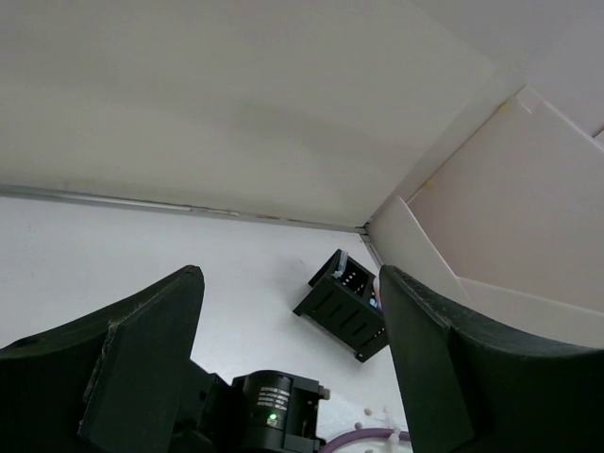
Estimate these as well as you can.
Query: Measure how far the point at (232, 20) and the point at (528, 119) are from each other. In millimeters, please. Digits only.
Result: 798
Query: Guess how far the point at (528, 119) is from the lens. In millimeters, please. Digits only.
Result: 956
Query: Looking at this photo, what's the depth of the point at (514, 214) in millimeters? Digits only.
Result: 947
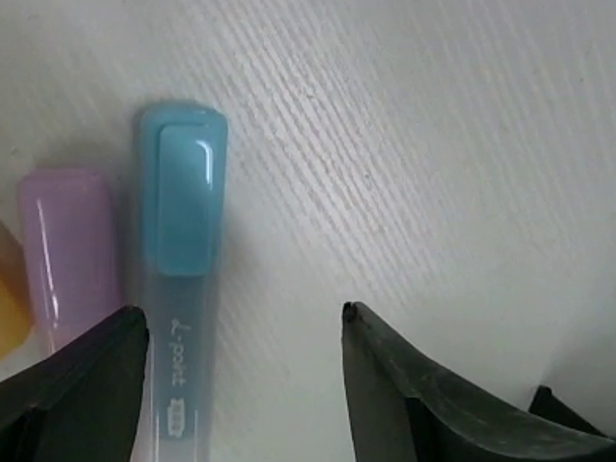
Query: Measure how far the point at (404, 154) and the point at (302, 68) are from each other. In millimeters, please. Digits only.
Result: 42
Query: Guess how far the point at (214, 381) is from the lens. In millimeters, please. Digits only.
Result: 197
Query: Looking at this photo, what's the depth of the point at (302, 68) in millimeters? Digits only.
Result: 179
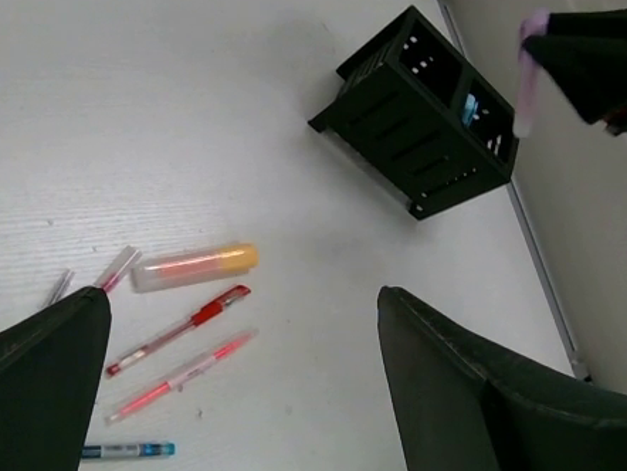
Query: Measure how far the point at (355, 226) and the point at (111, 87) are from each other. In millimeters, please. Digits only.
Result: 296
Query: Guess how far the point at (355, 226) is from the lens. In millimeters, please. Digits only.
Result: 630
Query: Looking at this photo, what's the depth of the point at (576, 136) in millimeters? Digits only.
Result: 831
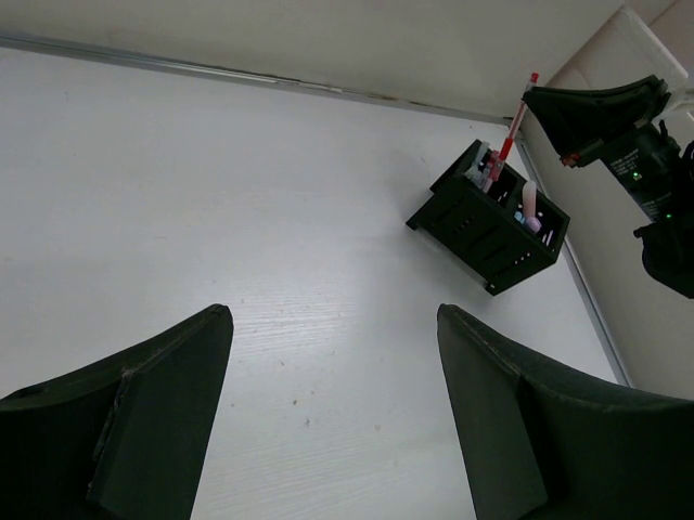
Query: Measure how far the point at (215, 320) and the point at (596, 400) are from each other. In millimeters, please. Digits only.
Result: 102
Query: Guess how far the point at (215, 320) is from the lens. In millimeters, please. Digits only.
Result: 129
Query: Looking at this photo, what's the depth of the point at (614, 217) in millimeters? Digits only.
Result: 786
